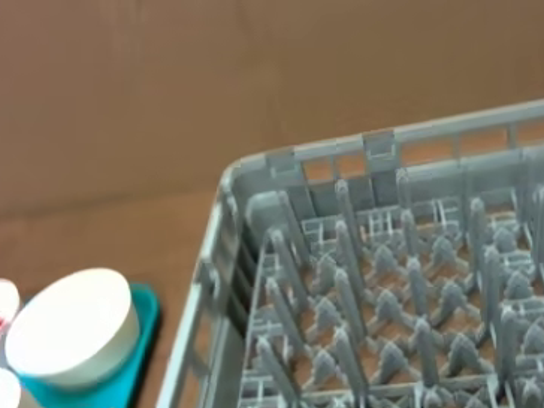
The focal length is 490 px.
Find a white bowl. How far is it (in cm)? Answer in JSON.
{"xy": [75, 328], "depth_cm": 44.2}
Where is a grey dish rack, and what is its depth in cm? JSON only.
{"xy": [490, 275], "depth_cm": 34.4}
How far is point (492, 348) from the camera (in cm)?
38.0
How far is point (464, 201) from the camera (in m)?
0.472
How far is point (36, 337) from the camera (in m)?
0.443
